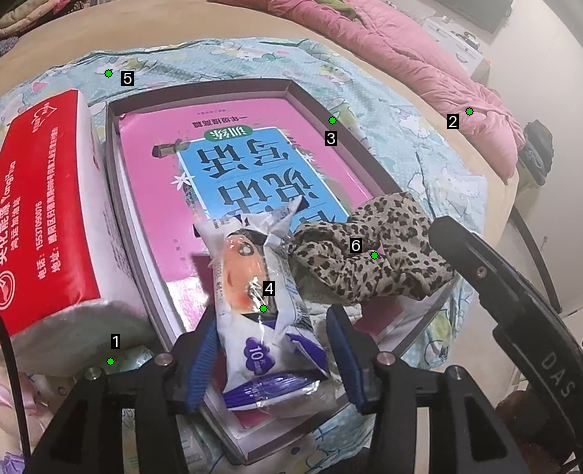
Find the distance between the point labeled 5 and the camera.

Looks like 0.254 m.

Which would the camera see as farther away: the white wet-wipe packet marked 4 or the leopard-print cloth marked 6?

It's the leopard-print cloth.

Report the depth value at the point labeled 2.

Somewhere near 0.488 m.

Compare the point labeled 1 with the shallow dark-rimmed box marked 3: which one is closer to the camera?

The closer one is the point labeled 1.

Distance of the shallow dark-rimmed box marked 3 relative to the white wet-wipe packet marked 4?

It's about 0.233 m.

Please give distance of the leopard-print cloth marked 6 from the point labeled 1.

Best guess: 0.174 m.

